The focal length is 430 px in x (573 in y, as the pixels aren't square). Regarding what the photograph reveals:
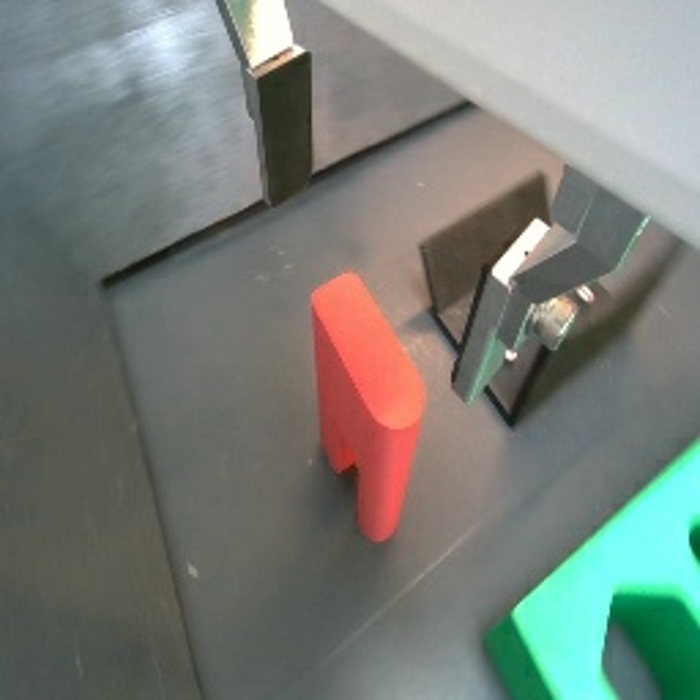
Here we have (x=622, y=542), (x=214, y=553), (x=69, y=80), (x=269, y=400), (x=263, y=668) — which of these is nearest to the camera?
(x=622, y=542)

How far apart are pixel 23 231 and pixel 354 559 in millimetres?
272

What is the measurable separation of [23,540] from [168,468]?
0.085 m

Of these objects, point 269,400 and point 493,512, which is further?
point 269,400

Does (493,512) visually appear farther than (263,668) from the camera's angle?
Yes

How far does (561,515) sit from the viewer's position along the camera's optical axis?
24.9 centimetres

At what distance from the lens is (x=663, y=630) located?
0.197 meters

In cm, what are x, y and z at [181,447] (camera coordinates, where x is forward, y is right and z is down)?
(26.8, -10.0, 4.4)

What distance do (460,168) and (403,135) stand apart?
6.1 centimetres

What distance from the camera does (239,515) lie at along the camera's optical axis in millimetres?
249

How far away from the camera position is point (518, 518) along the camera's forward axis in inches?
9.77

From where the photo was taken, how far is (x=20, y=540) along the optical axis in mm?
183

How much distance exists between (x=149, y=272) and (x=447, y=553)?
26.6cm

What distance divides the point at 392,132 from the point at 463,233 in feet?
0.433

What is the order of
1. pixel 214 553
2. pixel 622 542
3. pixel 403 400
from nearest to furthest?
1. pixel 403 400
2. pixel 622 542
3. pixel 214 553

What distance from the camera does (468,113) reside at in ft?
1.415

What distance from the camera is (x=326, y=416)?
0.235 m

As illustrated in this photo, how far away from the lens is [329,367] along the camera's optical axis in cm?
19.7

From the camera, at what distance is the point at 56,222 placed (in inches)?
12.02

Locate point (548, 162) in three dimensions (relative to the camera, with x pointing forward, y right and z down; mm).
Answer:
(396, 192, -133)

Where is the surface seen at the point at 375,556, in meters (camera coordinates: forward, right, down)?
(0.239, 0.019, 0.085)

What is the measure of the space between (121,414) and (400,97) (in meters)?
0.309

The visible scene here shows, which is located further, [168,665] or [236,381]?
[236,381]
